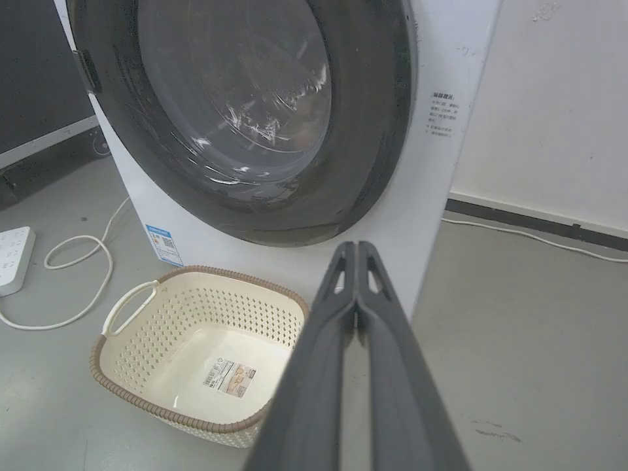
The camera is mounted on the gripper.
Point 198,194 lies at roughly 0.540 metres from the camera.
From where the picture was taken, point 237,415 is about 0.556 metres away.
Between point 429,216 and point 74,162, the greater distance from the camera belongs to point 74,162.
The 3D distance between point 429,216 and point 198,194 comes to 0.365 metres.
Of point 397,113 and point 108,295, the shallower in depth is point 397,113.
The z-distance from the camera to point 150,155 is 0.541 metres.
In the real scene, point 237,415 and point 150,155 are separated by 0.457 metres, point to point.
